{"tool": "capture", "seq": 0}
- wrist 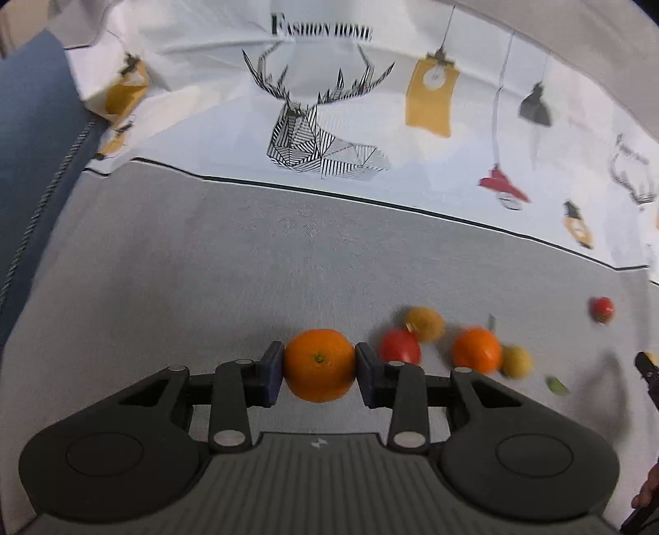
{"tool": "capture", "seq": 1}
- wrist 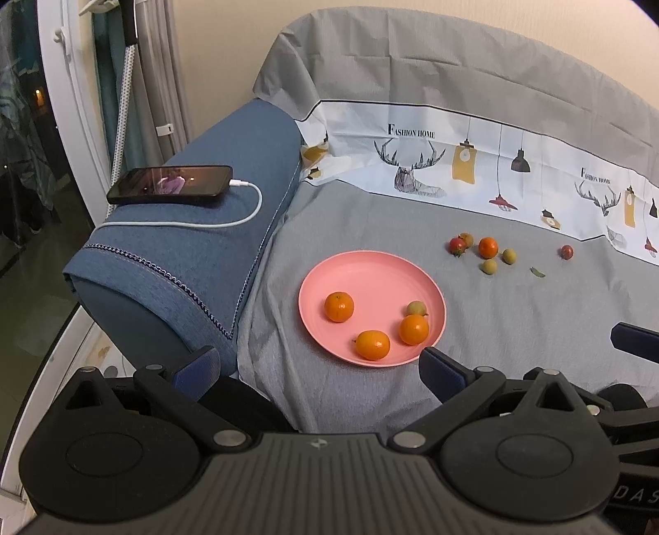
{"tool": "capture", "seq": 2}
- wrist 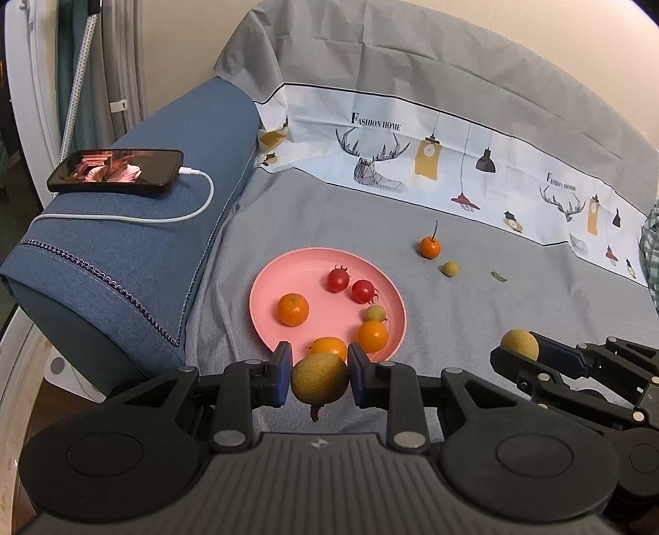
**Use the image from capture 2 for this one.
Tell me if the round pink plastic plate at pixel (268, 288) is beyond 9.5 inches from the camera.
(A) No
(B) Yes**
B

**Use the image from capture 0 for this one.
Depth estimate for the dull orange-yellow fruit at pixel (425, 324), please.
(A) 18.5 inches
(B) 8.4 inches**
B

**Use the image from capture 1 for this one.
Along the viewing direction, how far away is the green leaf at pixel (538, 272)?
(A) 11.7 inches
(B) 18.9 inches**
B

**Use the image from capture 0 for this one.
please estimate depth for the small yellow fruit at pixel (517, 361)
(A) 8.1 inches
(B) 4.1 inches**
A

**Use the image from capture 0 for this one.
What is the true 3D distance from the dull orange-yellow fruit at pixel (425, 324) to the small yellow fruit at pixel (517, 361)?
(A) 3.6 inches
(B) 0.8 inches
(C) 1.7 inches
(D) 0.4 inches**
A

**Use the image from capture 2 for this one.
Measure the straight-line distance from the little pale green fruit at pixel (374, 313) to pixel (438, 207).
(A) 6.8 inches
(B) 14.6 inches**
B

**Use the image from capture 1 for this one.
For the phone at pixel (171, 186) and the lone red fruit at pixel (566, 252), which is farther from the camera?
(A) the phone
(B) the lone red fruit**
B

